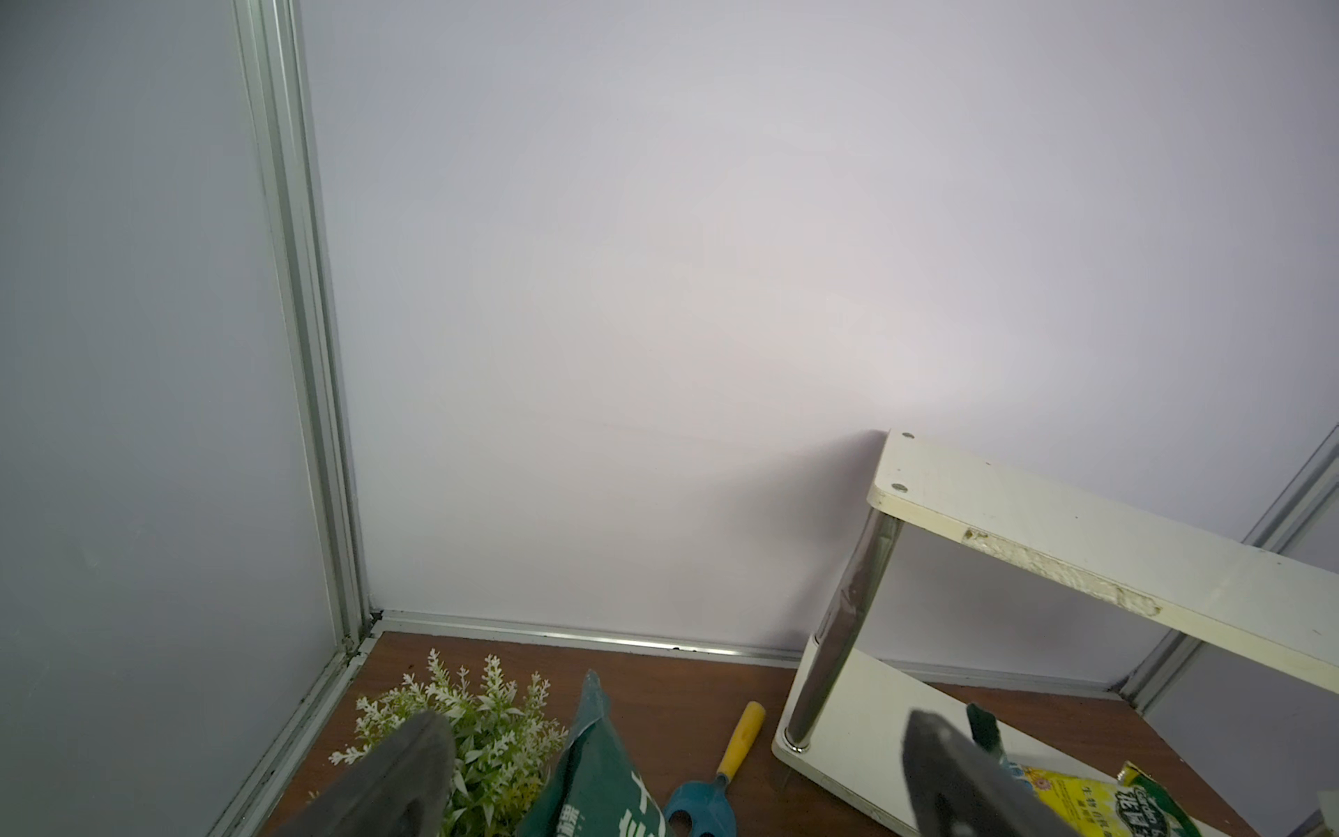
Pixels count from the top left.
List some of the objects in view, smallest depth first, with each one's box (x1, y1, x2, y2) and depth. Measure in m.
1. green potted plant: [330, 649, 566, 837], 0.292 m
2. blue shovel: [663, 702, 766, 837], 0.453 m

